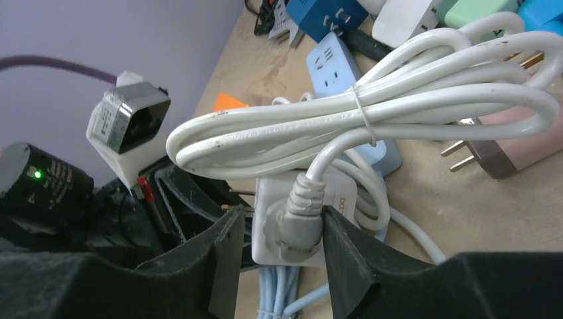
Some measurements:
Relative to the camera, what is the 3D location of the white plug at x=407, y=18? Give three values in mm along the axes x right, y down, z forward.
(99, -119, 234)

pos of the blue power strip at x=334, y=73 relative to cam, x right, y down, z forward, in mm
(46, -87, 278)

